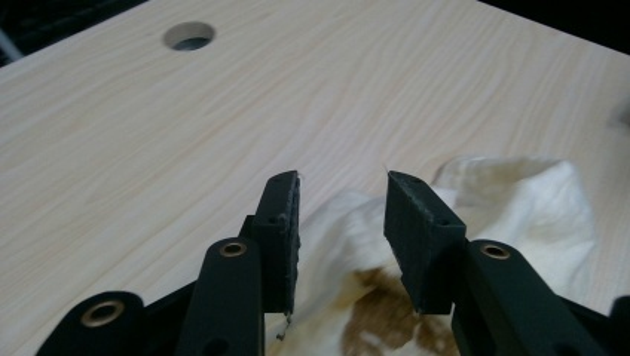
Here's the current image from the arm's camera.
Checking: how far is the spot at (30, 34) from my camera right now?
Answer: 142.3 centimetres.
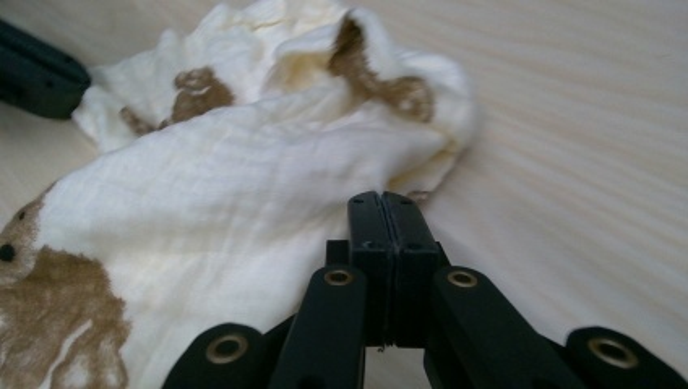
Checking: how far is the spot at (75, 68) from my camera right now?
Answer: 16.5 centimetres.
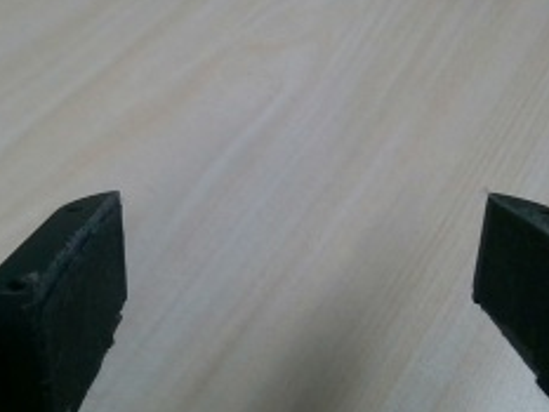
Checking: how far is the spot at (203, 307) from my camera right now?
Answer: 14.7 centimetres.
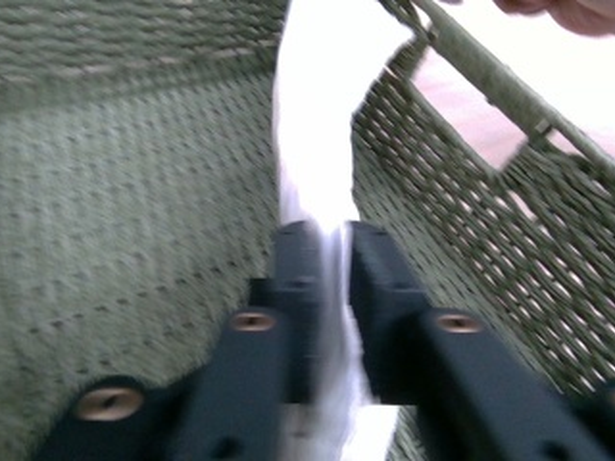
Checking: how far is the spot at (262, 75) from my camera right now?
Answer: 35.4 centimetres.
